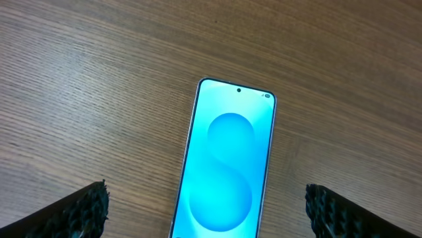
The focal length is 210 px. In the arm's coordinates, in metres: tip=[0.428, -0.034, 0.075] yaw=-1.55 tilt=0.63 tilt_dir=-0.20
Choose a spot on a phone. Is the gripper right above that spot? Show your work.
Phone: pixel (227, 164)
Going straight down, the gripper lands at: (194, 176)
Offset right in the image ≈ 0.027 m
Offset up in the image ≈ 0.008 m
Image right, in the arm's axes = (cos(yaw), sin(yaw)) = (cos(-1.55), sin(-1.55)) = (0.021, -1.000)
Image up, in the arm's axes = (-sin(yaw), cos(yaw)) = (1.000, 0.021)
Move = offset right × image right + offset up × image up = 0.027 × (0.021, -1.000) + 0.008 × (1.000, 0.021) = (0.009, -0.027) m
Target = tip + move = (0.428, -0.034) + (0.009, -0.027) = (0.437, -0.061) m
Distance to move = √(0.009² + (-0.027)²) = 0.028 m
Lined up (within 0.02 m)? 0.028 ≥ 0.02, so no
